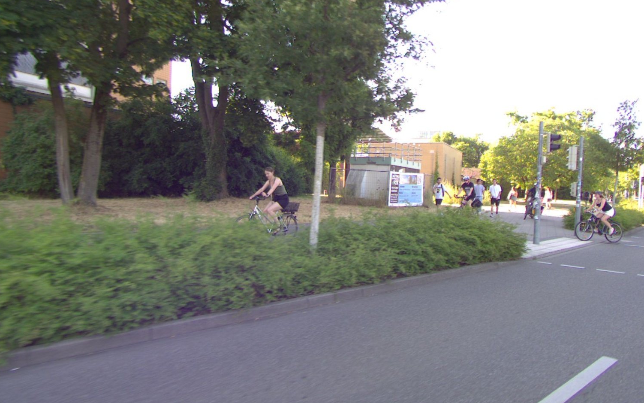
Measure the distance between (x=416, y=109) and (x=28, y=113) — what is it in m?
20.3

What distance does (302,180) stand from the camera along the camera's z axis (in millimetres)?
29706

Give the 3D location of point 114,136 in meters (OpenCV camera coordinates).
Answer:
(-11.24, -3.37, 22.87)

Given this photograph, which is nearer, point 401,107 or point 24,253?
point 24,253

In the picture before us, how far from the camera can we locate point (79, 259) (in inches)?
168

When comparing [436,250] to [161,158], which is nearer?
[436,250]

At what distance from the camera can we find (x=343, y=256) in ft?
21.7

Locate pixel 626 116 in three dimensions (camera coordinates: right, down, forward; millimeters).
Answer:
(13454, -3611, 18869)

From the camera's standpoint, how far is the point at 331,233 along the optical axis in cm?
724

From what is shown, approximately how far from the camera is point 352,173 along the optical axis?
24.1 meters

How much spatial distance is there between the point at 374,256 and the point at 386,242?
43cm

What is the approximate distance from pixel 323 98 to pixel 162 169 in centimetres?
1886

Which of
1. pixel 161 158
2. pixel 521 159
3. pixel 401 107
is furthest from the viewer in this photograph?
pixel 521 159

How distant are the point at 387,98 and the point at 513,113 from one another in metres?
54.7

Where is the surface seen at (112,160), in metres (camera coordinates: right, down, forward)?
(-10.76, -2.03, 21.66)

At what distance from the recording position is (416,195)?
23.5 m

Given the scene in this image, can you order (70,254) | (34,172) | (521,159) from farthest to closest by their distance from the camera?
(521,159)
(34,172)
(70,254)

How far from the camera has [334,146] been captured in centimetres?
1754

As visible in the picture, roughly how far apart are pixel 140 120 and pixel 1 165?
6.43 meters

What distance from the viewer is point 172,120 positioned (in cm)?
2293

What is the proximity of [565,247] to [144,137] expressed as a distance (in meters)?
18.7

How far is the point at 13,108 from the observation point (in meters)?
19.5

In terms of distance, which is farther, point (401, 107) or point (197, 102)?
point (197, 102)
